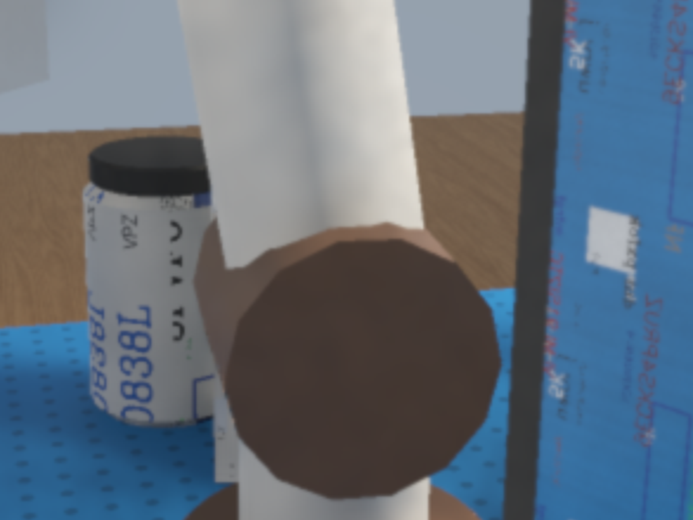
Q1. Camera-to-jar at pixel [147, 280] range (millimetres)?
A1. It's roughly 708mm from the lens.

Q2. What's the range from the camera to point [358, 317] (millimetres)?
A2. About 480mm.

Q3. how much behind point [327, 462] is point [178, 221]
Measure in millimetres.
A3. Around 206mm deeper.

